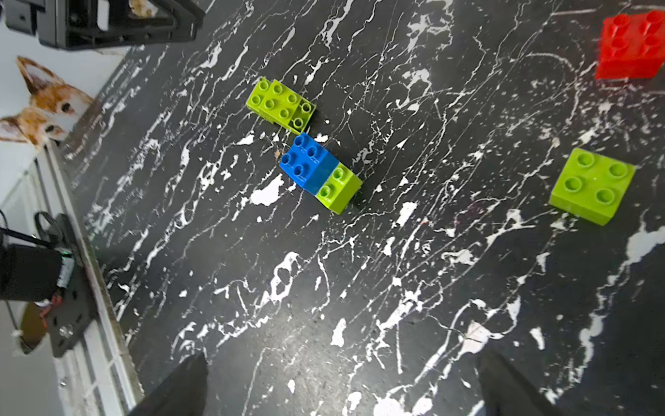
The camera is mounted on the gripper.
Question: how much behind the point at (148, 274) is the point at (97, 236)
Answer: Roughly 7.2 centimetres.

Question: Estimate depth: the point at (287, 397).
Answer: Roughly 26.0 centimetres.

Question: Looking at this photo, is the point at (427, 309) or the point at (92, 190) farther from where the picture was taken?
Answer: The point at (92, 190).

